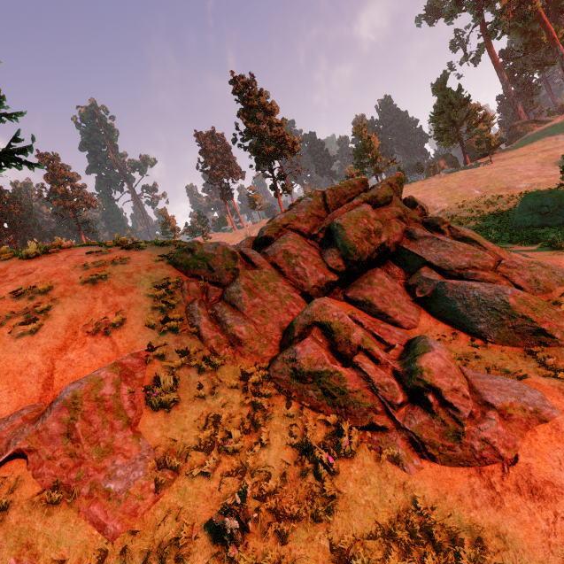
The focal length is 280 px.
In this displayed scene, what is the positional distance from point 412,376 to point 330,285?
3877mm

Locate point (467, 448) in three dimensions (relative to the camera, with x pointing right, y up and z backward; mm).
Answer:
(3141, -2813, -4782)

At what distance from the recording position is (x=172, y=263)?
857 centimetres

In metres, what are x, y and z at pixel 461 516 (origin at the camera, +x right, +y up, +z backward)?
(2.70, -3.53, -4.25)

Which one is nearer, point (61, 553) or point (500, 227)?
point (61, 553)

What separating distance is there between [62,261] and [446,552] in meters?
10.3

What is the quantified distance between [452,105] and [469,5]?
18.0 metres

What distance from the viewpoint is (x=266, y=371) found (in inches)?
244

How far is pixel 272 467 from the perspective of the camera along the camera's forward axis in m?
4.80

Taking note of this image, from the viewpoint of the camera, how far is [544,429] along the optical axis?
15.7 ft

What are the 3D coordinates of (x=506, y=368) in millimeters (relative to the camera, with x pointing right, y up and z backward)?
(4960, -1921, -6269)

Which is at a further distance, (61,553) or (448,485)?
(448,485)

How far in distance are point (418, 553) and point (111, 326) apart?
22.3ft

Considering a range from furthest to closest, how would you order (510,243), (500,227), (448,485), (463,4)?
1. (463,4)
2. (500,227)
3. (510,243)
4. (448,485)

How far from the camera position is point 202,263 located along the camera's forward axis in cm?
815

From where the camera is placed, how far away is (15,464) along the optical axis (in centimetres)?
446

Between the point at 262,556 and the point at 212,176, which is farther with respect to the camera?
the point at 212,176

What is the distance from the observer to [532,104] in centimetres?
6830

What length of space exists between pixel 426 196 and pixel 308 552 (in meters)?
42.9

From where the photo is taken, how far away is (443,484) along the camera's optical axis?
4.63 m

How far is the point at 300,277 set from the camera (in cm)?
832

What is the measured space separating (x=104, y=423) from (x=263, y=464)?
2.80 m

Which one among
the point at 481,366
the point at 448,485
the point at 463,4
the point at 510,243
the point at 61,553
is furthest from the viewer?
the point at 463,4
